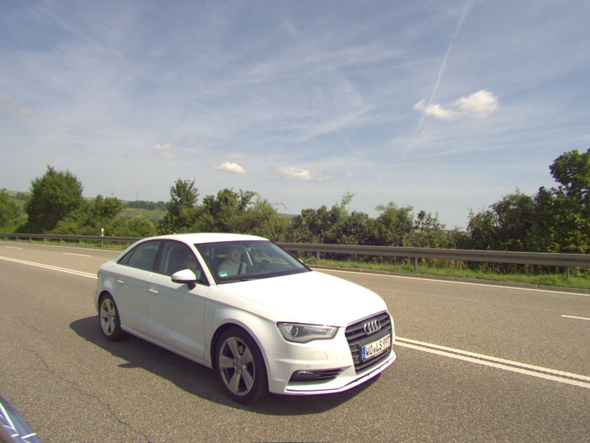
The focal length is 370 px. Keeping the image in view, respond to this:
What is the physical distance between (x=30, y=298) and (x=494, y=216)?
44.7ft

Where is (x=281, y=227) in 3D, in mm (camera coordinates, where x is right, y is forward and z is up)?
(-731, 19101, -333)

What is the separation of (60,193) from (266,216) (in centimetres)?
3018

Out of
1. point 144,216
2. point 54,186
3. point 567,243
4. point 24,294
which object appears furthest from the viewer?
point 54,186

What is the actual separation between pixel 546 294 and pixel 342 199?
10.1 meters

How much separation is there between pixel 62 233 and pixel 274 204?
2671 centimetres

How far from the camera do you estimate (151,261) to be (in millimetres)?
6021

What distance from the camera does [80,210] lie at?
41842 mm

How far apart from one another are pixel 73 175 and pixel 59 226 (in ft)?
22.6

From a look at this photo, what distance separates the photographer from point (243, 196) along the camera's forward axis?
23.7 metres

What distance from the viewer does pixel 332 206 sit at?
18263 mm

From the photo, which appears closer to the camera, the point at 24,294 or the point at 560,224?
the point at 24,294

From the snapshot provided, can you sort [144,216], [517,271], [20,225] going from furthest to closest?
[20,225], [144,216], [517,271]

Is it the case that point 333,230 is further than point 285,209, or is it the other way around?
point 285,209

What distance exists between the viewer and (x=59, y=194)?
130 ft

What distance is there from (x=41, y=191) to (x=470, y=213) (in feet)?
146

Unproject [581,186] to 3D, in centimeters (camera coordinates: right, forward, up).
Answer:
(891, 1155, 106)

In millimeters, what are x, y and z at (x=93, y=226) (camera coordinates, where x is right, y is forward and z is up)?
(-19243, 34905, -467)

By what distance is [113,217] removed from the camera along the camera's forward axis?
35944 millimetres

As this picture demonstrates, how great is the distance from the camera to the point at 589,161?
11.5m

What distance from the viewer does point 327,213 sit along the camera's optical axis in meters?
18.2

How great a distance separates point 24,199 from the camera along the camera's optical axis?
44.4 meters

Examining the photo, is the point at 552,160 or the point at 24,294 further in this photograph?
the point at 552,160
